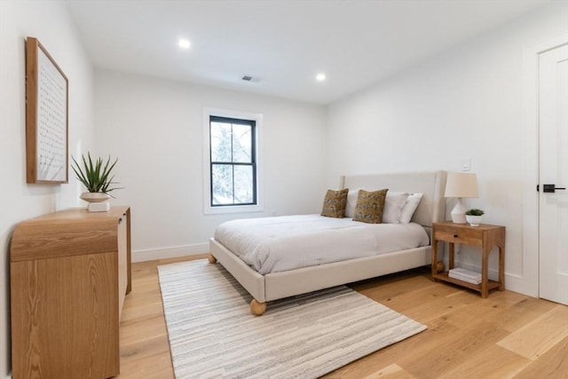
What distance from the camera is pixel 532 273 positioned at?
2330 millimetres

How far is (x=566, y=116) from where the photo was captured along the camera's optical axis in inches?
84.8

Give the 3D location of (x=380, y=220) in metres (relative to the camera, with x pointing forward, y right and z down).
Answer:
(3.06, 1.14, 0.37)

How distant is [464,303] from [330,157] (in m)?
3.26

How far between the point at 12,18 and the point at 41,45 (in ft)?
0.86

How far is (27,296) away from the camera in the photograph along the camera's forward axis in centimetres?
124

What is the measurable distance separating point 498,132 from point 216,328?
313 centimetres

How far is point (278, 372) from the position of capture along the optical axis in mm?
1423

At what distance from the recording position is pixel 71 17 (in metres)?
2.34

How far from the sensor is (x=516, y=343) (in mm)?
1660

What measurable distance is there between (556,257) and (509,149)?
3.34 feet

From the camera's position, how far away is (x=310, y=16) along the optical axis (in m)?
2.39

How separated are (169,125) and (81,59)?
47.9 inches

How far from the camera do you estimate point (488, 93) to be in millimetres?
2656

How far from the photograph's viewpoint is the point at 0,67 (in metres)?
1.22

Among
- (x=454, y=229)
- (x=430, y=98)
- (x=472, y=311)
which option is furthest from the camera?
(x=430, y=98)

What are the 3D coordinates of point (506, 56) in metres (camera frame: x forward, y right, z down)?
(2.52, 2.16, -1.29)

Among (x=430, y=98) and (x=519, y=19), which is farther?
(x=430, y=98)

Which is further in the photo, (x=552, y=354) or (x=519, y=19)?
(x=519, y=19)

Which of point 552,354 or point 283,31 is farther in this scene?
point 283,31

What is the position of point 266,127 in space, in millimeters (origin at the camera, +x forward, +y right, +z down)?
(4449, -297, -1066)

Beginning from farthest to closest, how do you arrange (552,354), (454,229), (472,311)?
(454,229) → (472,311) → (552,354)

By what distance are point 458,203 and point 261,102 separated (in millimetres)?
3221
